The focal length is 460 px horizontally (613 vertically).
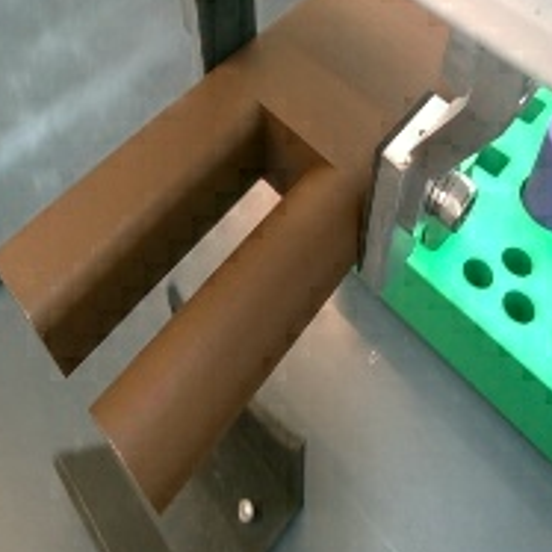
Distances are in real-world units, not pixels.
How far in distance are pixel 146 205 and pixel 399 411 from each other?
10.29 inches

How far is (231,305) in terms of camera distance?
0.110 meters

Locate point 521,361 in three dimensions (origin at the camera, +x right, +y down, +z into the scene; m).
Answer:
(0.157, 0.041, 0.295)

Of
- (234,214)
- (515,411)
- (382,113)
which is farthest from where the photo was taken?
(234,214)

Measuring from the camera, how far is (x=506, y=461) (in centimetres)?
31.4

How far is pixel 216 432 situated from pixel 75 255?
0.159ft

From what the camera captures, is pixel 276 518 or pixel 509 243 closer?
pixel 276 518

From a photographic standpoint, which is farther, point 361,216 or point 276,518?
point 276,518

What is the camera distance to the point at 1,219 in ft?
1.324

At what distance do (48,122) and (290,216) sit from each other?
15.06 inches

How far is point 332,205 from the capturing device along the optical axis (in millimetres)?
124

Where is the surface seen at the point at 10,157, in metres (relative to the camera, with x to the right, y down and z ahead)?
(-0.238, -0.080, 0.409)

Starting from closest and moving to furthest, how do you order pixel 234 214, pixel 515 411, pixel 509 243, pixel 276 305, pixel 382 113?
pixel 276 305 → pixel 382 113 → pixel 515 411 → pixel 509 243 → pixel 234 214

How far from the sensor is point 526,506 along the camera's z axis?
0.299 m

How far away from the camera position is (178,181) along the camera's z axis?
0.414ft

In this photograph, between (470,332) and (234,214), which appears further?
(234,214)

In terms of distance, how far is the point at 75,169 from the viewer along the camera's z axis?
1.416ft

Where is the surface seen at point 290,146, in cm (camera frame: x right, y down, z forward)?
(0.4, -2.9, 13.8)

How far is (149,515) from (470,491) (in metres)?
0.212

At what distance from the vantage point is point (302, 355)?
1.180ft

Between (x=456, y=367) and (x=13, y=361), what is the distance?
34.6 centimetres

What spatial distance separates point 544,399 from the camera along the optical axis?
0.292 metres

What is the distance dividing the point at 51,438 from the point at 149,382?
10.94 inches
